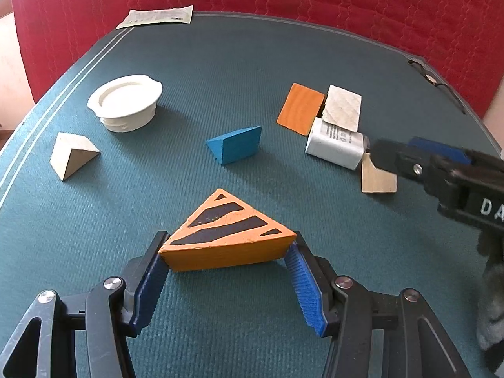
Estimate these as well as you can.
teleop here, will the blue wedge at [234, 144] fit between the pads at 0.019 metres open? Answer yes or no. no
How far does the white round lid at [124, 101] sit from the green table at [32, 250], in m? approx. 0.14 metres
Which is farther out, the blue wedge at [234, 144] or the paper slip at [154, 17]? the paper slip
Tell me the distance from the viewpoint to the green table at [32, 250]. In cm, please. approx. 11 centimetres
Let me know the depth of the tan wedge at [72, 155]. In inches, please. approx. 6 inches
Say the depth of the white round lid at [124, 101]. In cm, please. approx. 18 centimetres
